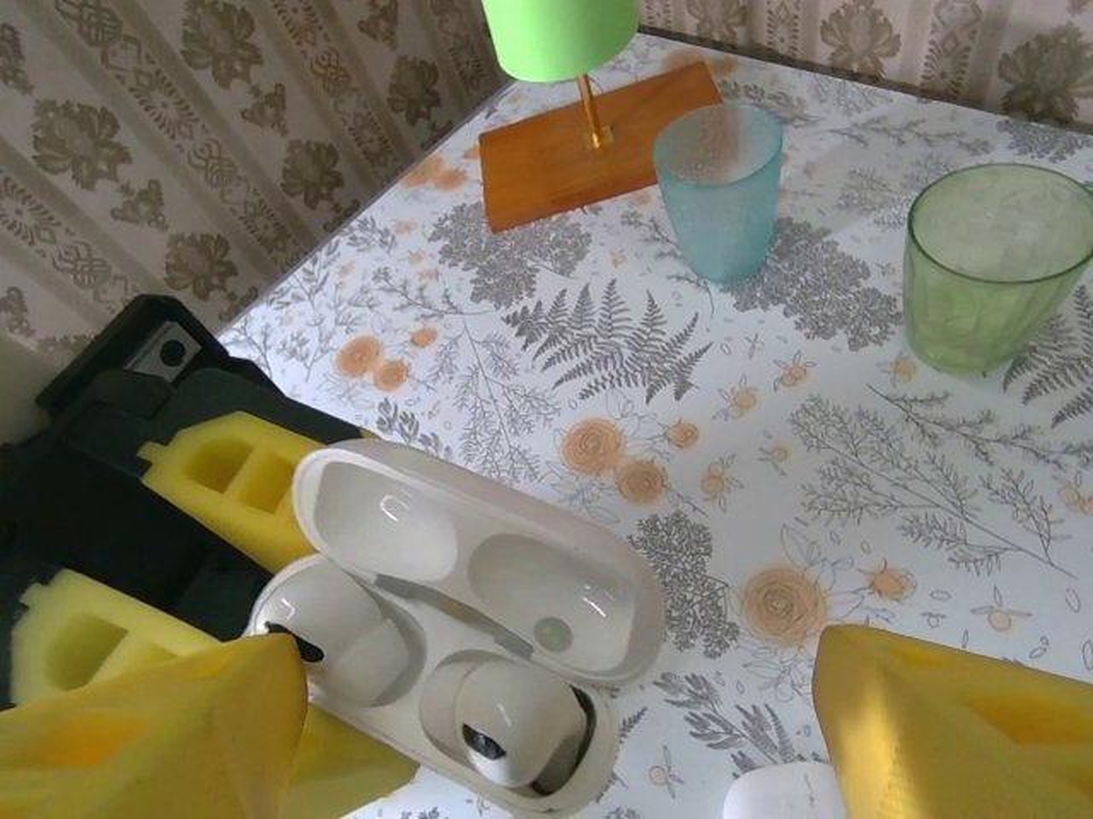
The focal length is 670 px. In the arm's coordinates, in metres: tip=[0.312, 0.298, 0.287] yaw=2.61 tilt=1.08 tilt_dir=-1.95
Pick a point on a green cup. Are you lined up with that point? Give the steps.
Green cup: pixel (999, 234)
Going straight down, the gripper lands at: (559, 662)
Error right in the picture: about 0.197 m
Error up in the picture: about 0.255 m
Picture right, in the arm's axes = (cos(yaw), sin(yaw)) = (cos(2.61), sin(2.61)) = (-0.862, 0.507)
Picture up, in the arm's axes = (-sin(yaw), cos(yaw)) = (-0.507, -0.862)
Move = error right * picture right + error up * picture up = 0.197 * (-0.862, 0.507) + 0.255 * (-0.507, -0.862) = (-0.299, -0.120) m
New position = tip + move = (0.312, 0.298) + (-0.299, -0.120) = (0.013, 0.178) m
Distance to move = sqrt((-0.299)^2 + (-0.120)^2) = 0.322 m
Lined up (within 0.02 m)? 0.322 >= 0.02, so no
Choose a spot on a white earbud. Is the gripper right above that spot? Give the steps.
White earbud: pixel (354, 652)
Going straight down, the gripper lands at: (559, 662)
Error right in the picture: about -0.029 m
Error up in the picture: about 0.002 m
Picture right, in the arm's axes = (cos(yaw), sin(yaw)) = (cos(2.61), sin(2.61)) = (-0.862, 0.507)
Picture up, in the arm's axes = (-sin(yaw), cos(yaw)) = (-0.507, -0.862)
Move = error right * picture right + error up * picture up = -0.029 * (-0.862, 0.507) + 0.002 * (-0.507, -0.862) = (0.024, -0.016) m
New position = tip + move = (0.312, 0.298) + (0.024, -0.016) = (0.336, 0.282) m
Distance to move = sqrt(0.024^2 + (-0.016)^2) = 0.029 m
Lined up (within 0.02 m)? 0.029 >= 0.02, so no
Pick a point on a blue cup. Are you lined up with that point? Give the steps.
Blue cup: pixel (719, 154)
Going straight down, the gripper lands at: (559, 662)
Error right in the picture: about 0.064 m
Error up in the picture: about 0.347 m
Picture right, in the arm's axes = (cos(yaw), sin(yaw)) = (cos(2.61), sin(2.61)) = (-0.862, 0.507)
Picture up, in the arm's axes = (-sin(yaw), cos(yaw)) = (-0.507, -0.862)
Move = error right * picture right + error up * picture up = 0.064 * (-0.862, 0.507) + 0.347 * (-0.507, -0.862) = (-0.231, -0.267) m
New position = tip + move = (0.312, 0.298) + (-0.231, -0.267) = (0.081, 0.031) m
Distance to move = sqrt((-0.231)^2 + (-0.267)^2) = 0.353 m
Lined up (within 0.02 m)? 0.353 >= 0.02, so no
